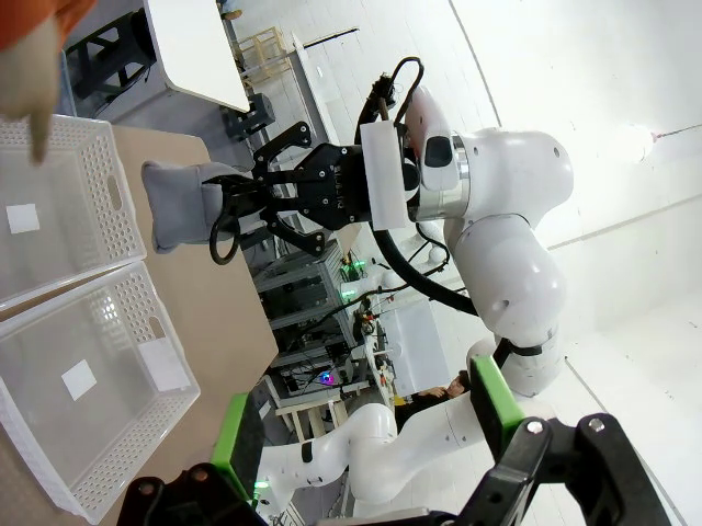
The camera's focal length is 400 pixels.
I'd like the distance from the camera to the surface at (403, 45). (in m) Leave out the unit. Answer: 3.61
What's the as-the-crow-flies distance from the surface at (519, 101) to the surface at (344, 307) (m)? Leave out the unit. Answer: 2.82
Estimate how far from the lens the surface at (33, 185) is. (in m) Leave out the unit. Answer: 0.39
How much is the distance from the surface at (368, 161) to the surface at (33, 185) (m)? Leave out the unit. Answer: 0.45
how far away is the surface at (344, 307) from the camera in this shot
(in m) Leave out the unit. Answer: 2.53
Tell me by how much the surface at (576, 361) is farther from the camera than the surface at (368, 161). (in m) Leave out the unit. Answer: 3.57
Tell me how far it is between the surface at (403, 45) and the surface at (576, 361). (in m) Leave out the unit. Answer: 3.83
